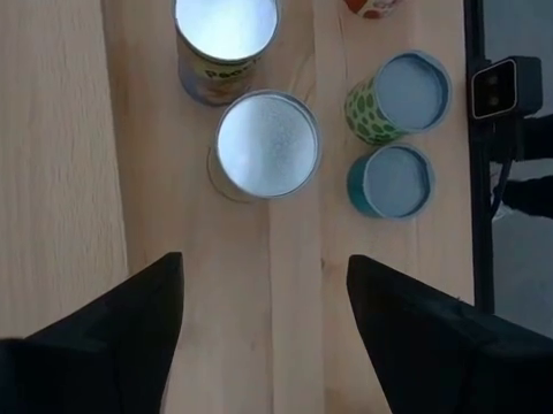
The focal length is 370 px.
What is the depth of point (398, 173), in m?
0.313
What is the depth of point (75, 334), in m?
0.060
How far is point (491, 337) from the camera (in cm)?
6.1
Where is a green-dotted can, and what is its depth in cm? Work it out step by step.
Location: (396, 104)
Endpoints: (377, 72), (422, 131)
Size in the image = sqrt((422 - 377)**2 + (131 - 72)**2) = 74 px
Physical size ~ 5.8 cm
Distance = focal length * physical size / size in the image = 370 * 5.8 / 74 = 29.0 cm
